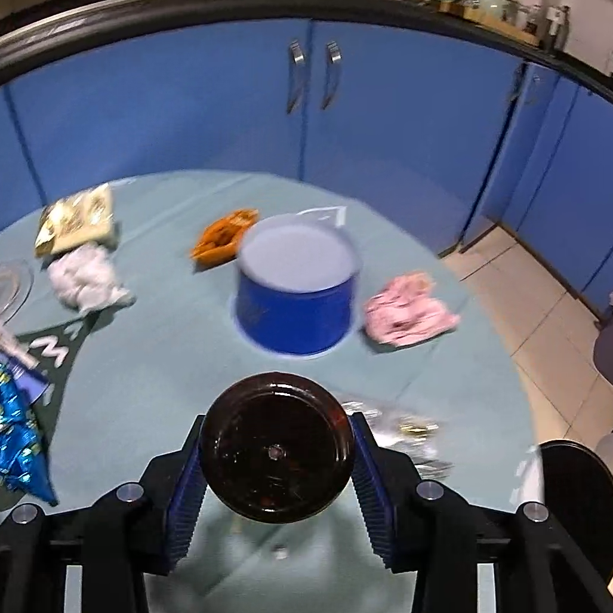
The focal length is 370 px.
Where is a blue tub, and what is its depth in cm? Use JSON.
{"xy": [298, 267], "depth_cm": 20.2}
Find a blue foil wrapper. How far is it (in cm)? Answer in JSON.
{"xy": [9, 428], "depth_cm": 15.9}
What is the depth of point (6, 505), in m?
0.154
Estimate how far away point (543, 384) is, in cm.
89.0
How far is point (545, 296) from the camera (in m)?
1.106
